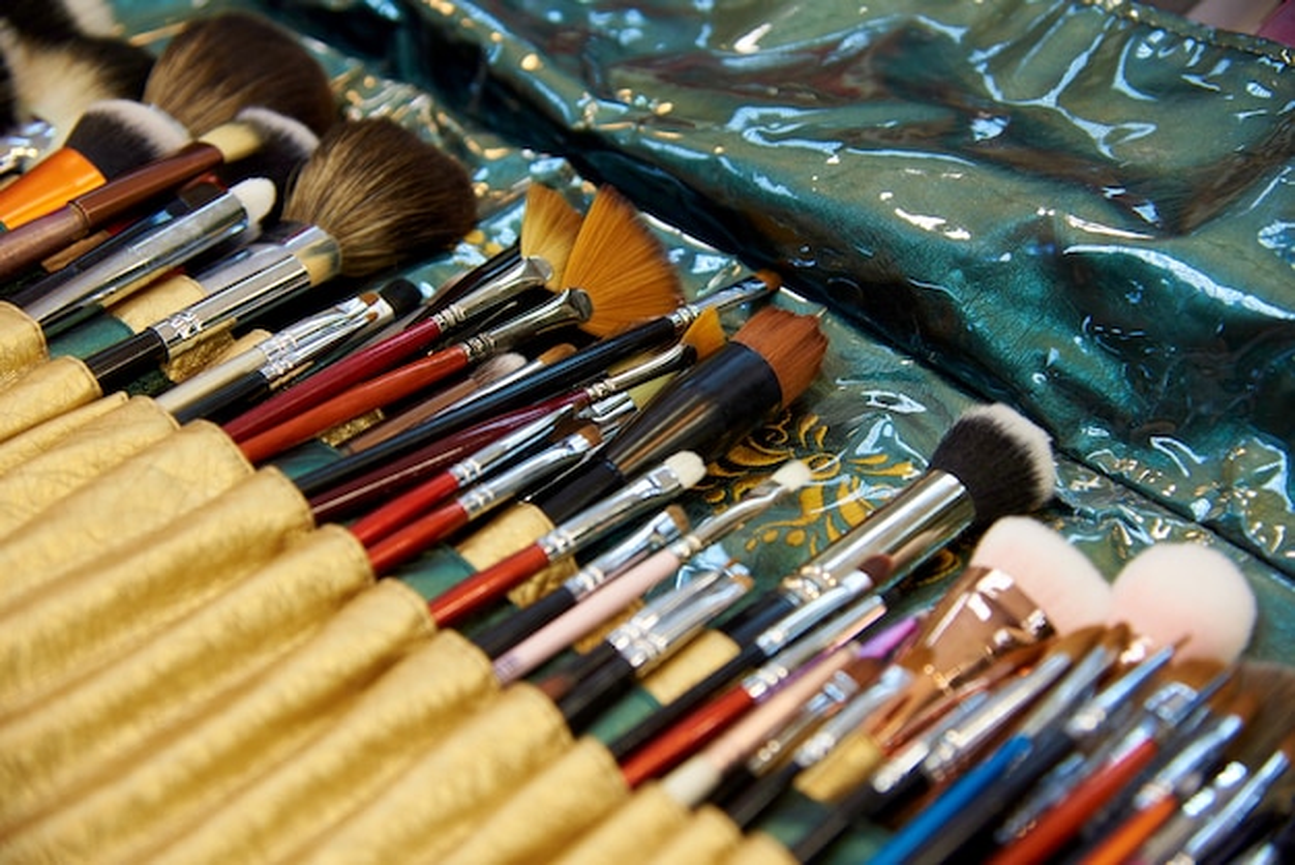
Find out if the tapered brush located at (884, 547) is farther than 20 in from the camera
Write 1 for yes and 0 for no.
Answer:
0
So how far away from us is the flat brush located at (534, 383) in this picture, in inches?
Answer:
17.2 in
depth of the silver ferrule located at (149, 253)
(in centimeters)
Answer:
46.0 cm
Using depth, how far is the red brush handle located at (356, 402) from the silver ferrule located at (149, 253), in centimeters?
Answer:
7.2 cm
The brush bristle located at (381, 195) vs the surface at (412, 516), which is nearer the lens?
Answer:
the surface at (412, 516)
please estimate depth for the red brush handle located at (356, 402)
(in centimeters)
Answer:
42.9 cm
